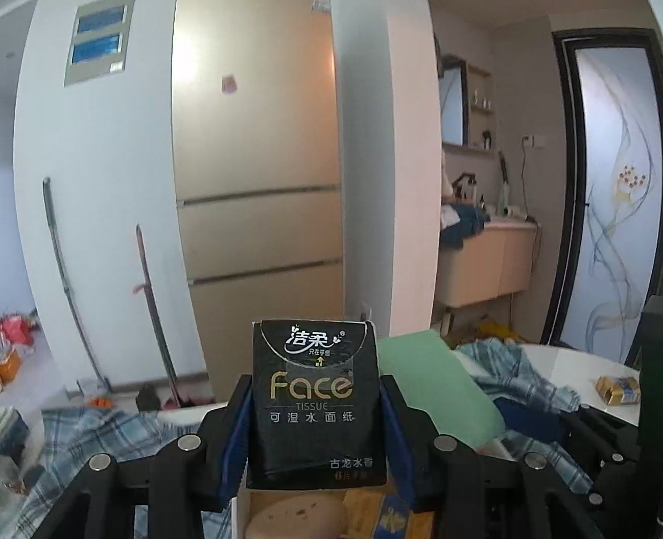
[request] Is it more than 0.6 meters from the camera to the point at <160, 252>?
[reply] Yes.
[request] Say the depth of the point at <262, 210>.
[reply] Approximately 0.9 meters.
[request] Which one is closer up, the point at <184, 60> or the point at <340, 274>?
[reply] The point at <184, 60>.
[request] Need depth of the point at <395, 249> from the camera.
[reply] Approximately 1.2 meters.
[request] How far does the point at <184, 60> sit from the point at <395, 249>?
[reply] Approximately 1.0 meters.
